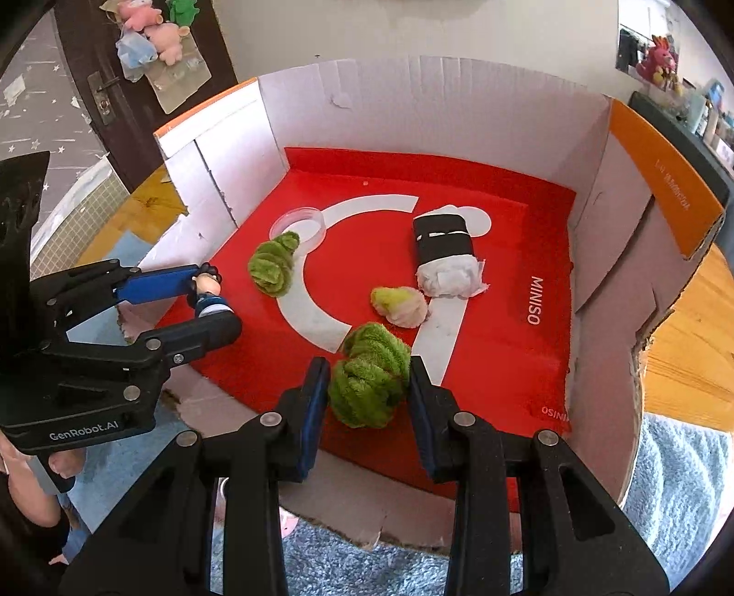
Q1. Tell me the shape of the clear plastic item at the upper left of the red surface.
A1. It is round, like a shallow disc or lid.

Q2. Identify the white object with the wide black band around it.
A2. It looks like a bundle of soft white material wrapped with a black band, resembling a piece of sushi.

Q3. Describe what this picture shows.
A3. Black grippers reach into an open cardboard box with a red bottom that holds green fuzzy bundles, a small yellow and white bundle, and a white bundle with a black band, while a small figure is held at the left.

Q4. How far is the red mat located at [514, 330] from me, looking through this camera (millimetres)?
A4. 135 mm

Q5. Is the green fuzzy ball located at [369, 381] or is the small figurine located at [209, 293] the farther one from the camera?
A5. The small figurine

